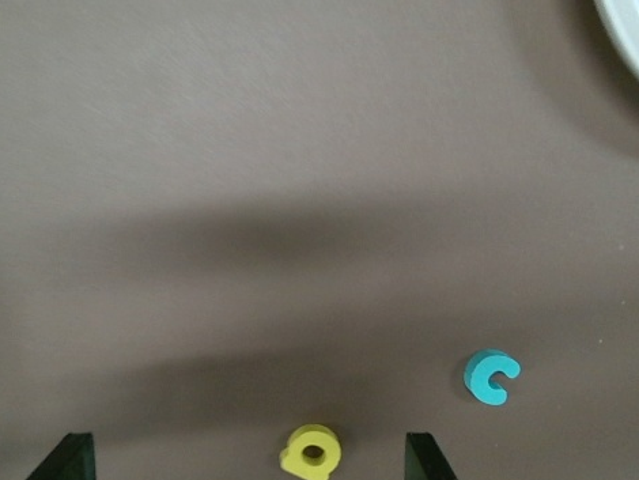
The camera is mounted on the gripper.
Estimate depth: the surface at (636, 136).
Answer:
25.3 centimetres.
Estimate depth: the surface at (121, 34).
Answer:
21.4 centimetres.
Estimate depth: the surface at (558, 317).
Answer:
26.2 centimetres.
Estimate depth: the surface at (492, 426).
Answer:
26.6 centimetres.
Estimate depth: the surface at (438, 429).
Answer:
26.2 centimetres.
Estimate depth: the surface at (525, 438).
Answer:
27.0 centimetres.
